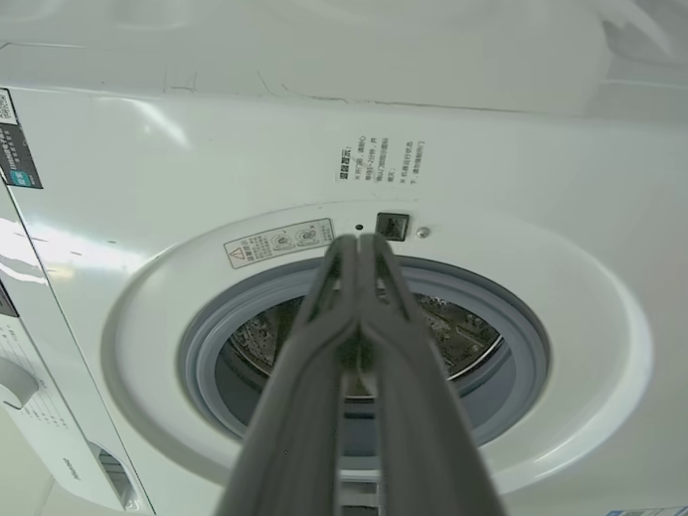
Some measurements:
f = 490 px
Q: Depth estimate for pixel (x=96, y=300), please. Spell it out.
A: Fifteen inches.
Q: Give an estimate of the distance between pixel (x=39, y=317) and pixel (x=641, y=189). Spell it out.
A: Seventeen inches.
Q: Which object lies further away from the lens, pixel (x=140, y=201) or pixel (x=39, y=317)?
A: Pixel (x=39, y=317).
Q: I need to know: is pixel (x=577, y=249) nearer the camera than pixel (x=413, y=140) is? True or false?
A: False.
